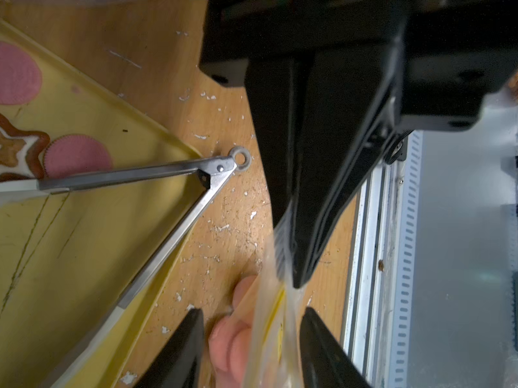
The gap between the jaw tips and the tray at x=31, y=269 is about 167 mm.
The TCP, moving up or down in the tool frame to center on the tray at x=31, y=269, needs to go 27 mm down.
